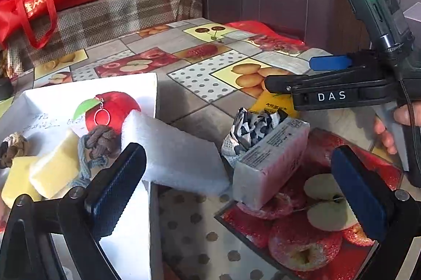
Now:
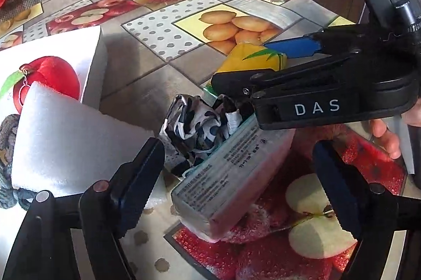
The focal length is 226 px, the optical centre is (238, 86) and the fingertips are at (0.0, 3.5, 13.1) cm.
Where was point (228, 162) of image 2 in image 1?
[269, 144]
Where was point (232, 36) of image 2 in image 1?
[259, 83]
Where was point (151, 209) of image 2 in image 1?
[205, 198]
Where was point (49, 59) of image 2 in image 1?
[118, 93]
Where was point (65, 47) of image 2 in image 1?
[123, 88]
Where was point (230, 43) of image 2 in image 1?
[258, 89]
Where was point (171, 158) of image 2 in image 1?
[230, 158]
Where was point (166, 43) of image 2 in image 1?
[207, 89]
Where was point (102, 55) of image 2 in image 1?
[158, 95]
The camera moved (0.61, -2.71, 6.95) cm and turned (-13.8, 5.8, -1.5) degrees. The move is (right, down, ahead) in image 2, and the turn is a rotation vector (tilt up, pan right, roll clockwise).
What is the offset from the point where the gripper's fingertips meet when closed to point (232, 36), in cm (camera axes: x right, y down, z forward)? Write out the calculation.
Match in image 1: (259, 83)
Lens distortion: small
With the camera's turn undone = (259, 83) rotated by (13.8, -5.8, 1.5) degrees = (237, 28)
Disparity in y = 28 - 36 = -8 px, too small to triangulate
Depth by eye ~ 28.3 cm
Right of the camera = (x - centre x) * depth / focal length = (232 - 238) * 28.3 / 226 = -0.8 cm
Down from the camera = (y - centre y) * depth / focal length = (36 - 86) * 28.3 / 226 = -6.3 cm
From the fingertips = (right, down, depth) - fingertips = (-0.8, -6.3, 28.3) - (0.0, 3.5, 13.1) = (-0.8, -9.8, 15.2) cm
If I closed now, would that point be between the fingertips? no
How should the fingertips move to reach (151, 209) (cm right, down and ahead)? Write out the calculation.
Match in image 1: (205, 198)
Lens distortion: too large to triangulate
Depth by eye ~ 12.1 cm
Right of the camera ~ -5.5 cm
Down from the camera ~ 7.8 cm
From the fingertips = (right, down, depth) - fingertips = (-5.5, 7.8, 12.1) - (0.0, 3.5, 13.1) = (-5.5, 4.3, -1.0) cm
If I closed now, would that point be between the fingertips? no
